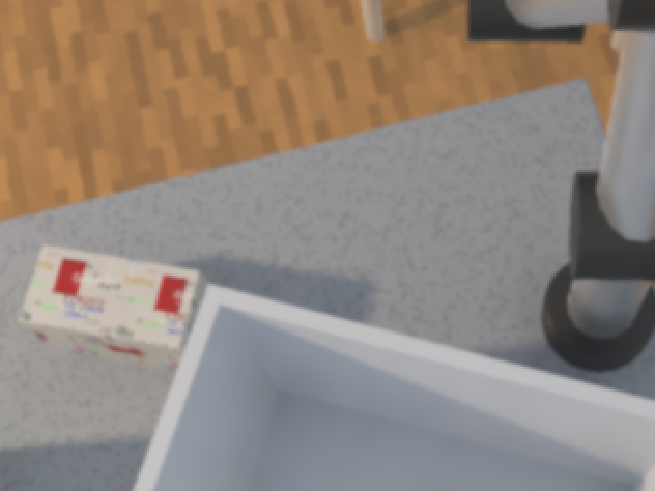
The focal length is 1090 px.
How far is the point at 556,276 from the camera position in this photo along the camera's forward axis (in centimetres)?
81.8

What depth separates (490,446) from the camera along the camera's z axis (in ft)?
2.647

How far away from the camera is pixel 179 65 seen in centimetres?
173.3

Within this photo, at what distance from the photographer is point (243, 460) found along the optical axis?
2.584 feet

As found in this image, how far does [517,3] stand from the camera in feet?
2.095

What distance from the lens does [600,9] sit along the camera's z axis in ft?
1.792

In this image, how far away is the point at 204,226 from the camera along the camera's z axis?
2.965 feet

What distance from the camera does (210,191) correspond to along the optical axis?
914mm

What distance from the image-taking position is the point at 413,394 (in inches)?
28.19

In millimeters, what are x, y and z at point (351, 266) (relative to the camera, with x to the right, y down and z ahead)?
(19, 17, 877)
